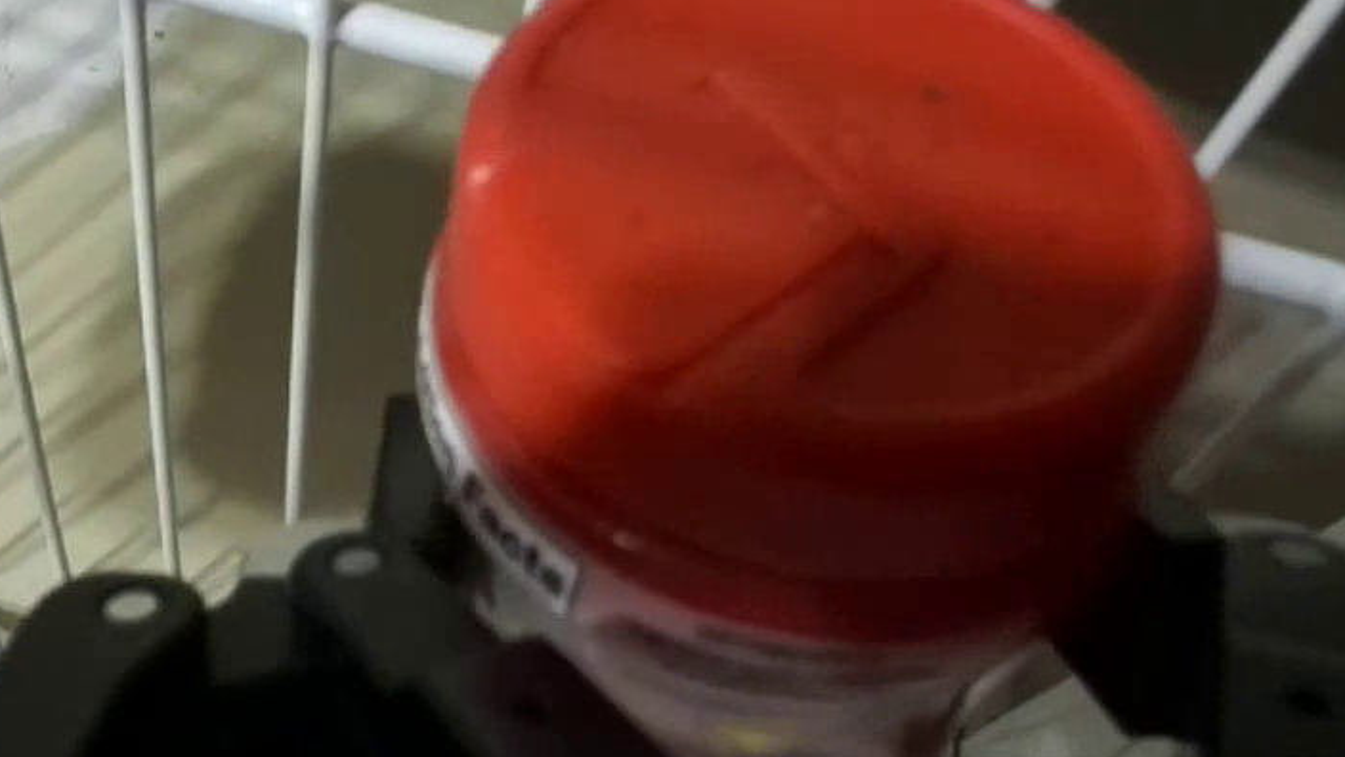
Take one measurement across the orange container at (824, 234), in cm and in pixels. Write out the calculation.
True size ≈ 6.1 cm
Edge pixels: (447, 209), (1137, 501)
Apparent size = √((1137 − 447)² + (501 − 209)²) = 749 px
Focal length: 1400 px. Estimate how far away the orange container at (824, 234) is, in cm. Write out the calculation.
Distance from the camera = focal length × true size ÷ apparent size = 1400 × 6.1 ÷ 749 = 11.4 cm
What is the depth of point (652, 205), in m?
0.115
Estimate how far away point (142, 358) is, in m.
0.464
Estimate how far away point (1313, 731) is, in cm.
9.2
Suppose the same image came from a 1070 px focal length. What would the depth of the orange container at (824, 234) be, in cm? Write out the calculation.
Distance from the camera = focal length × true size ÷ apparent size = 1070 × 6.1 ÷ 749 = 8.7 cm
